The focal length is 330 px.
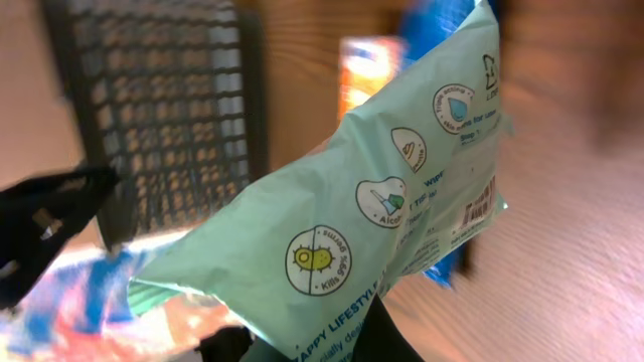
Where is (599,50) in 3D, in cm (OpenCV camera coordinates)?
(10.9, -5.0, 12.6)

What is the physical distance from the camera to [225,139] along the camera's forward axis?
0.538 m

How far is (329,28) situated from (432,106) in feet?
0.861

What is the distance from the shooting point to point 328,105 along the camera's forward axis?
0.343 m

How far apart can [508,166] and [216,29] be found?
18.06 inches

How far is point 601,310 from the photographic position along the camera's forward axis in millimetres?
140

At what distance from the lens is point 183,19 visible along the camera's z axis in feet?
1.522

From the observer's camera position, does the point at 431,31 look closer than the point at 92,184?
Yes

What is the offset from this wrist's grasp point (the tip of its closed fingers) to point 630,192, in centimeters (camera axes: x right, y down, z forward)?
(12.0, -3.0, 3.0)

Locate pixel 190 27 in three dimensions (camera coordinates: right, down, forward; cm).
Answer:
(-18.6, -22.0, 46.9)

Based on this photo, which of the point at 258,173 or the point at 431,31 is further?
the point at 258,173

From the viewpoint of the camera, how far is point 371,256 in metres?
0.072

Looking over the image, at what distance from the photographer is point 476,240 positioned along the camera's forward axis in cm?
19.6

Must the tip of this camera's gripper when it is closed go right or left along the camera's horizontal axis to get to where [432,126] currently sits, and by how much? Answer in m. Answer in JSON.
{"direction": "right", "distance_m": 0.030}

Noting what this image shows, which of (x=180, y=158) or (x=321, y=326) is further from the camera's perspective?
(x=180, y=158)

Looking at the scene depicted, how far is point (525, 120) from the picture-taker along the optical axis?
0.157 meters

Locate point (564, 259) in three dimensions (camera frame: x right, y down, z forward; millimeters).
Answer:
(114, 38, 151)

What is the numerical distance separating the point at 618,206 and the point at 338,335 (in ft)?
0.443

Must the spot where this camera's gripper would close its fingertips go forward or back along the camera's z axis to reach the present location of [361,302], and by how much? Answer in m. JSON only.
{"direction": "back", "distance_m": 0.026}

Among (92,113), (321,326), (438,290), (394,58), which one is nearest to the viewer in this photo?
(321,326)

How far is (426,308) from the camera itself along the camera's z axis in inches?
9.78

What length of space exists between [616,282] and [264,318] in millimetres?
151

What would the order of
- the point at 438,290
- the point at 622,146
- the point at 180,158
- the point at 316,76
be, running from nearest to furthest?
the point at 622,146, the point at 438,290, the point at 316,76, the point at 180,158

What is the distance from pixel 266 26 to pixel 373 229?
48.8 centimetres

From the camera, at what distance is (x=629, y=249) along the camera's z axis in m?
0.128

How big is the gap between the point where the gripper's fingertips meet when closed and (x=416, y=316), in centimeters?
20.0
